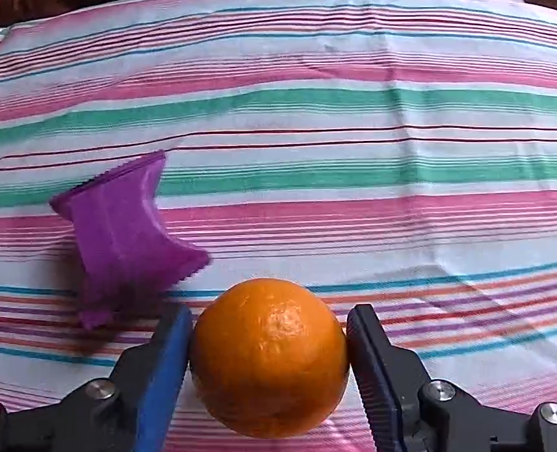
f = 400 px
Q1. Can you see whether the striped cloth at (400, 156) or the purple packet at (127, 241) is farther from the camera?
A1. the striped cloth

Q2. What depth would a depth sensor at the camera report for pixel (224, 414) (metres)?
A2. 0.103 metres

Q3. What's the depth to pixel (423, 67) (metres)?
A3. 0.204 metres

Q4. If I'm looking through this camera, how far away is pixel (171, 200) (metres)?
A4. 0.178 metres

